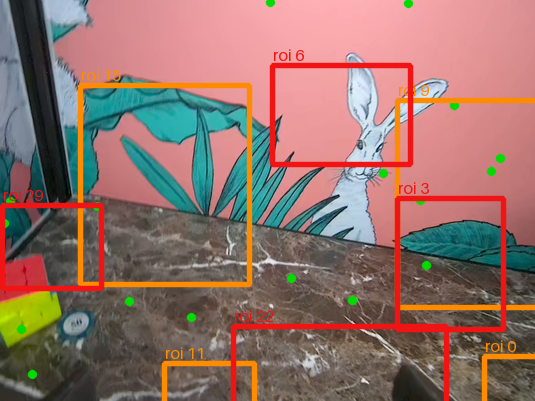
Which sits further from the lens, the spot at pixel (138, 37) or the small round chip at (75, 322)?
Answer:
the spot at pixel (138, 37)
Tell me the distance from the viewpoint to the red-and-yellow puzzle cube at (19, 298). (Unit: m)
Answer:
0.279 m
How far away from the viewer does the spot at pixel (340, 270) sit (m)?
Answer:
0.517 m
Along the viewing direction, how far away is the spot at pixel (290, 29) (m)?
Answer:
0.451 m
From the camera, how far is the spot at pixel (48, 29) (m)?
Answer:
0.423 m
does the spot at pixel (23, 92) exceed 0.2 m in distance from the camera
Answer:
yes
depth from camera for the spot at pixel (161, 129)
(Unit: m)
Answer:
0.504 m
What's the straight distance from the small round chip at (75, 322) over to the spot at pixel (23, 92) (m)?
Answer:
0.333 m
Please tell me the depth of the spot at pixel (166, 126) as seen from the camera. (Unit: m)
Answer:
0.502 m
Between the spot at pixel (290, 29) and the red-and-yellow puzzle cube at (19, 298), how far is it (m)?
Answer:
0.456 m
